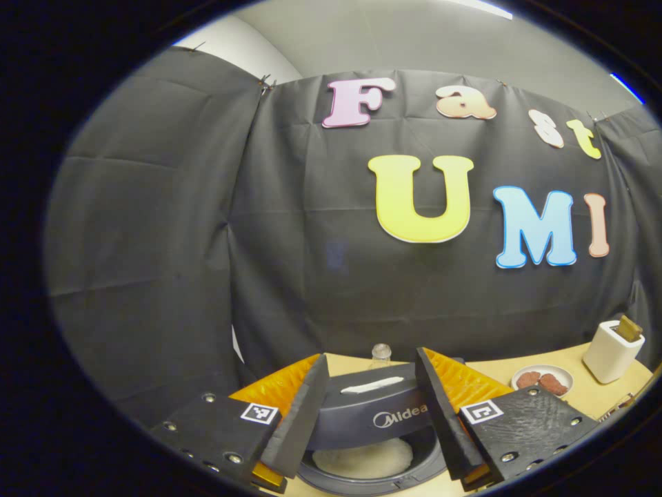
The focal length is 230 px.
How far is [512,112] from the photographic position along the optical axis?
1.700 ft

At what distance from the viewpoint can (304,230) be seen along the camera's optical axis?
755 mm

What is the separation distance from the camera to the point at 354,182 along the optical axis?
2.326 feet

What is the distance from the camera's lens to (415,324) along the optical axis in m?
0.654

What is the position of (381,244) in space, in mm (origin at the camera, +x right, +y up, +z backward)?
(159, 14, -679)

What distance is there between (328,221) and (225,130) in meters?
0.662

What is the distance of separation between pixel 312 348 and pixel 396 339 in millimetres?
335

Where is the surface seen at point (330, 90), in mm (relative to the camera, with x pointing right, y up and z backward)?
(-48, 820, -768)

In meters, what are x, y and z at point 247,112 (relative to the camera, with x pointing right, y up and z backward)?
(-0.446, 0.736, -0.827)

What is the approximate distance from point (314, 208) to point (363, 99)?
0.577m

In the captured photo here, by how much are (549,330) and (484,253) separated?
511mm

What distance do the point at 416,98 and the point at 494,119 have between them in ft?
1.114

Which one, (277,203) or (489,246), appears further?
(277,203)

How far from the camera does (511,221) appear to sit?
550 mm

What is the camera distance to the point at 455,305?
2.014ft

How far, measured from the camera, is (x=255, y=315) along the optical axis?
81.1 cm

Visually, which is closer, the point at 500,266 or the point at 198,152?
the point at 500,266

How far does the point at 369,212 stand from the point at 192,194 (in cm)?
64.3

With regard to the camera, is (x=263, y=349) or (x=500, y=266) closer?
(x=500, y=266)

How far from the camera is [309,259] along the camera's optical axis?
748 mm

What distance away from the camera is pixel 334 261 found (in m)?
0.724
